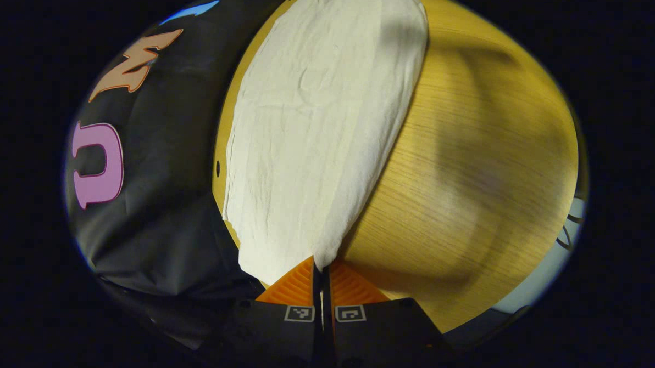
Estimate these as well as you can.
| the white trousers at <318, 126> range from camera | 13.0 cm |
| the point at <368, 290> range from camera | 7.9 cm |
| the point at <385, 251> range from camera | 9.9 cm |
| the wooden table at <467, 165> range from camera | 6.4 cm |
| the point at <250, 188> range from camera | 22.1 cm |
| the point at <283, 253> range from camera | 17.5 cm |
